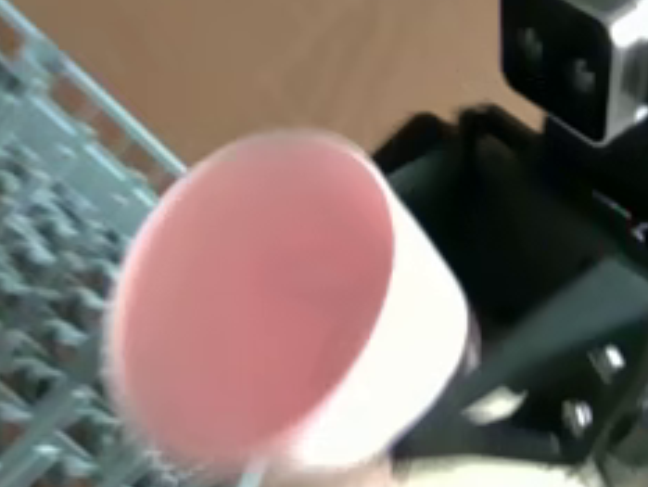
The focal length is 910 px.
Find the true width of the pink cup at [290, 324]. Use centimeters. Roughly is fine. 8 centimeters
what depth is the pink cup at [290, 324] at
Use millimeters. 198 millimeters
